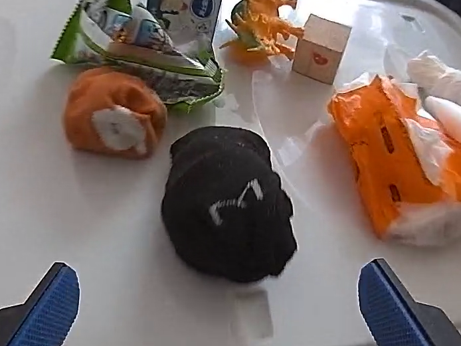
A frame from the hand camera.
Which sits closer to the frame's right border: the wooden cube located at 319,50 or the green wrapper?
The wooden cube.
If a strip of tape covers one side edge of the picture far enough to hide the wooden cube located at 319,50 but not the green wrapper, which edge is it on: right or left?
Right.
